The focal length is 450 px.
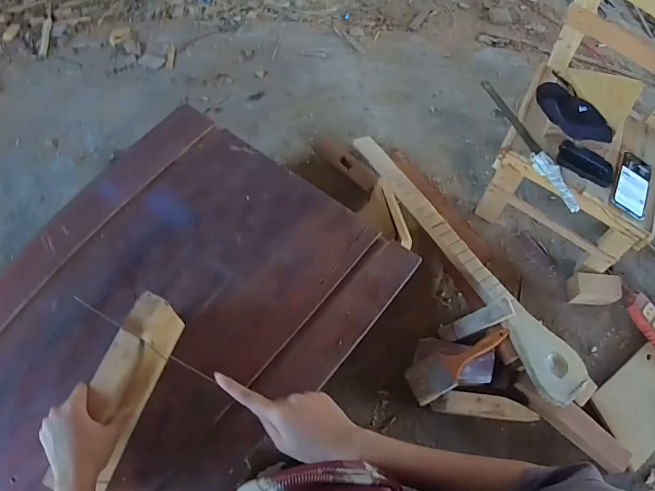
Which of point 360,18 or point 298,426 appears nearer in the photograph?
point 298,426

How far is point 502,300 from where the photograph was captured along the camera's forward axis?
0.722m

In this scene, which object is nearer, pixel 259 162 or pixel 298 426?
pixel 298 426

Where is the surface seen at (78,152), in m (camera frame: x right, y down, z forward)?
(-0.607, -0.220, 0.963)

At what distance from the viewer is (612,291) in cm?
78.7

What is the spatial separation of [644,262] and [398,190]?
63.4 cm

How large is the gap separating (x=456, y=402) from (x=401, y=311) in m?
0.207

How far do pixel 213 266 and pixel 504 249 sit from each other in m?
0.577

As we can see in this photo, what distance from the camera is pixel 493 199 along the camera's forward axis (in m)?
0.846

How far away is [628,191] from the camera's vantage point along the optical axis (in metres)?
0.670

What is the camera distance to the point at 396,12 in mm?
1278

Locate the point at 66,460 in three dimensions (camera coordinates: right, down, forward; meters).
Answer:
(-0.266, 0.224, 0.369)

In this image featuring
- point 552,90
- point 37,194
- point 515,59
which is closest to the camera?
point 552,90

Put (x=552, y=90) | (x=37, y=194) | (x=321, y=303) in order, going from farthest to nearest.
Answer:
(x=37, y=194) > (x=552, y=90) > (x=321, y=303)

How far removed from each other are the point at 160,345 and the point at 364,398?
36.6cm

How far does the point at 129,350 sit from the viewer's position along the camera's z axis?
47.8cm

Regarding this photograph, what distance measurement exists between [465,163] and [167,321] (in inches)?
29.12

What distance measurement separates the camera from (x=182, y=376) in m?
0.566

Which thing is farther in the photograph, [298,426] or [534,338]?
[534,338]

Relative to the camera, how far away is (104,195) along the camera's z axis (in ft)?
2.272

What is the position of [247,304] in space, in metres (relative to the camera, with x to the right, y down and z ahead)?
(-0.110, 0.081, 0.614)

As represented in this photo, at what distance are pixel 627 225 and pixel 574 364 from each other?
263mm

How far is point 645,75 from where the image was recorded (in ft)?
4.384
